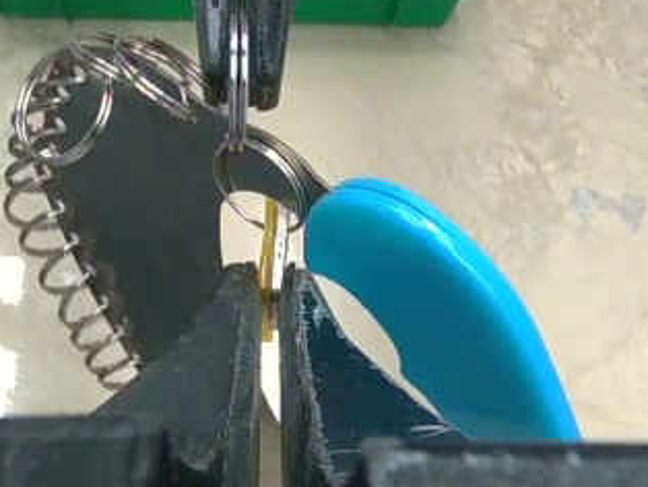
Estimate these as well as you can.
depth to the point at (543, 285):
55 cm
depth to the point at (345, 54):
61 cm
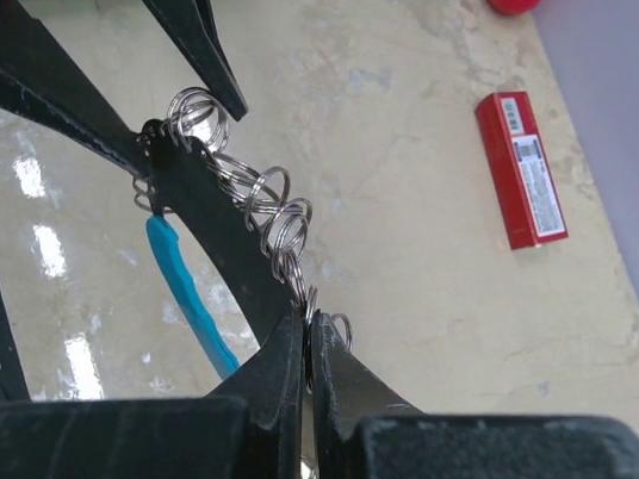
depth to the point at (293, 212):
15 cm
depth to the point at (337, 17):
58 cm
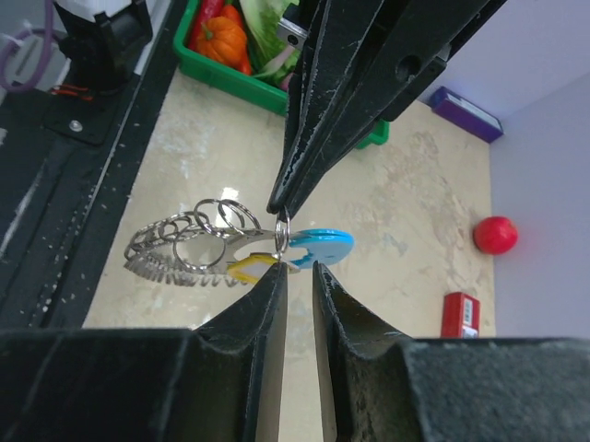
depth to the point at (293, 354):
52 cm
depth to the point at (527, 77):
74 cm
